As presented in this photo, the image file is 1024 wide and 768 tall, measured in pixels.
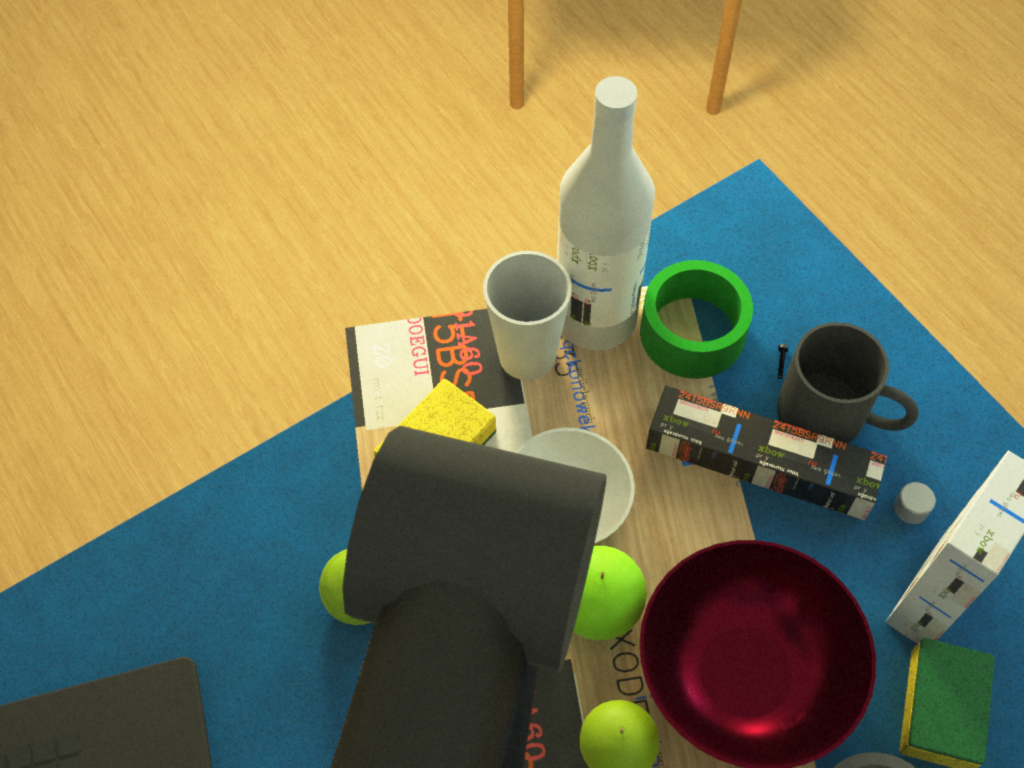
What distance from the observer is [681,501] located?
3.518 feet

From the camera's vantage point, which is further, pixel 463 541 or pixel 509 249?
pixel 509 249

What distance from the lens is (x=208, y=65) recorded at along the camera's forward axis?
2496 millimetres

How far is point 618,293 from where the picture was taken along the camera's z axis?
1067 mm

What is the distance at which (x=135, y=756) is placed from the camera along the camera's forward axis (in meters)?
0.96

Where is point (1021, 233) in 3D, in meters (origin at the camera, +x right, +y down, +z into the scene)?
(0.925, -0.273, 2.277)

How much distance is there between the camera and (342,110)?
2.44 meters

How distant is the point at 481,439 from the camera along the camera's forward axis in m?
1.08

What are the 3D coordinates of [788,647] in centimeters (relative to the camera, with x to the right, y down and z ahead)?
(22.1, 21.1, 100.4)

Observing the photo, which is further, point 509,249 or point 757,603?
point 509,249

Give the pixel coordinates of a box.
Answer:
(965,555)

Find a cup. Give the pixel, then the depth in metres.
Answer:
(527,299), 1.112 metres

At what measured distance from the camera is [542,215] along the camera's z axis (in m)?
2.31

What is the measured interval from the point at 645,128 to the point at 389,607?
1996 mm

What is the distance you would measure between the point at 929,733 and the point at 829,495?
20.4 cm

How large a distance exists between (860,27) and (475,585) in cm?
228.4

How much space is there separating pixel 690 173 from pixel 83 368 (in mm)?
1150

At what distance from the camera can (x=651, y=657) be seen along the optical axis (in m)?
0.96

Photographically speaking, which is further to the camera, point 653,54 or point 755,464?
point 653,54
